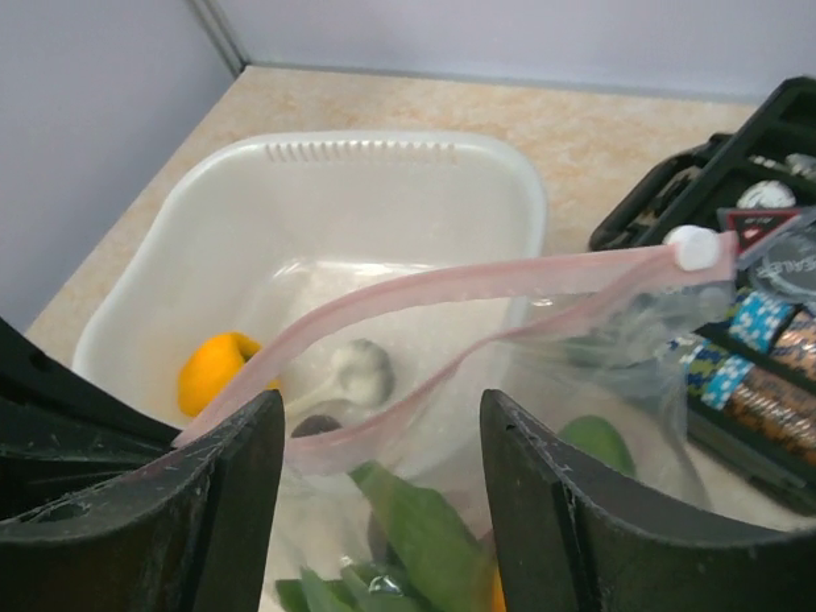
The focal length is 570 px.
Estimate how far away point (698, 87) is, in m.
0.608
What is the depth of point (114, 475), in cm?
19.8
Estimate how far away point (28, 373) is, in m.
0.187
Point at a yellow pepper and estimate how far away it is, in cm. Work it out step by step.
Location: (227, 350)
Endpoints: (178, 403), (243, 334)
Apparent size = sqrt((243 - 178)**2 + (403 - 334)**2) = 95 px
Real size ~ 8.6 cm
Depth = focal length * real size / apparent size = 570 * 8.6 / 95 = 51.6 cm
